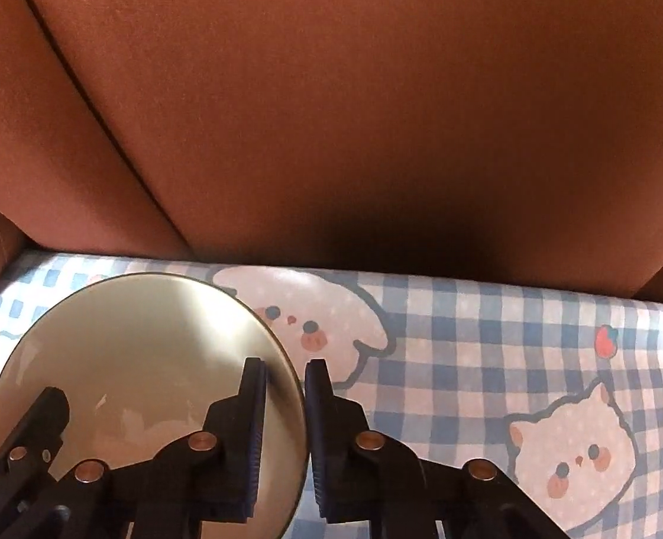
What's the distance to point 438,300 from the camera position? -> ~20.4 cm
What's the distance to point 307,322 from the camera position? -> ~19.7 cm
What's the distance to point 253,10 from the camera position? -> ~9.1 cm
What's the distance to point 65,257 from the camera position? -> ~21.7 cm
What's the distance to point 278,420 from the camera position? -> ~10.3 cm
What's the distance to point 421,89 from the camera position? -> ~11.6 cm
